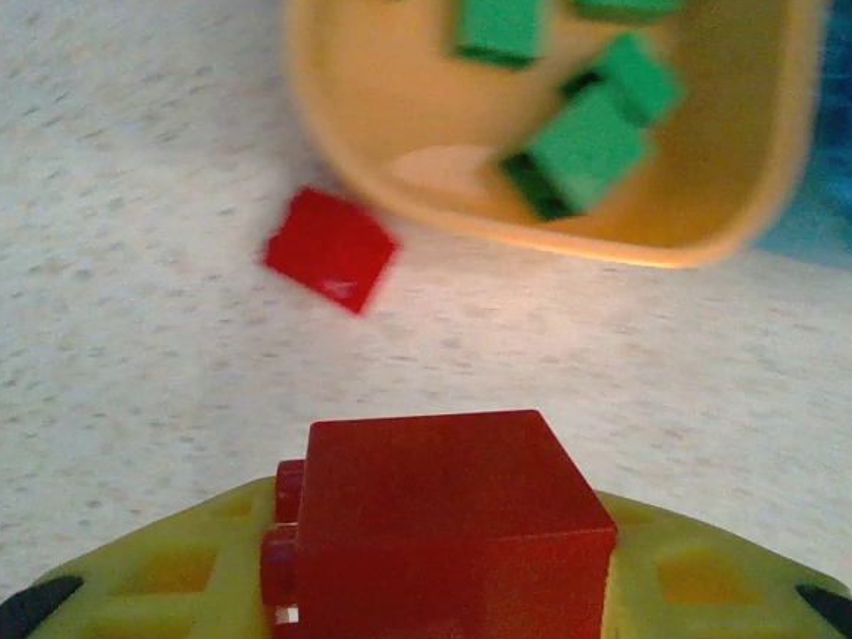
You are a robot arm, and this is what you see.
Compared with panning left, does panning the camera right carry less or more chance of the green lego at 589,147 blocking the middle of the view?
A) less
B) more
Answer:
B
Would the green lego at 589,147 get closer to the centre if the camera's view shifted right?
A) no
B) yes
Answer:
B
